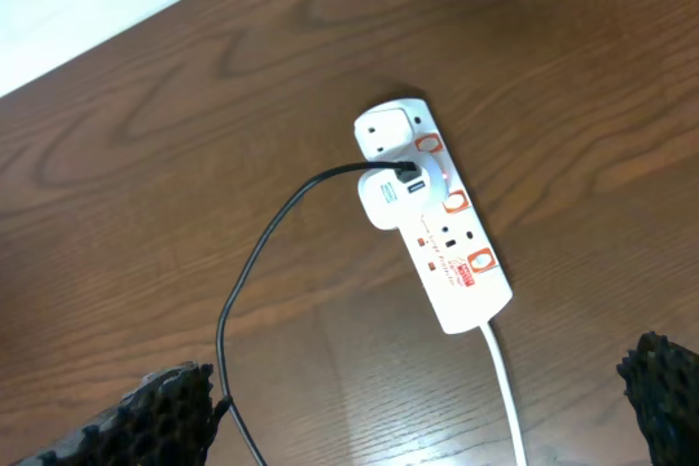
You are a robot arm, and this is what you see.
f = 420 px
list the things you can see A white power strip, a white plug-in USB charger, another white plug, a black cable, a white cord, a brown wood-grain surface and dark textured gripper fingers.
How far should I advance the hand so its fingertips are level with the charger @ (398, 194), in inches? 9.5
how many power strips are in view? There is one power strip.
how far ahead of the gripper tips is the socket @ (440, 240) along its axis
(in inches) 9.7
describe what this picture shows A white power strip with orange-red switches lies on a brown wood-grain surface with a USB charger and black cable plugged in, and two dark bumpy gripper fingers show at the bottom edges.
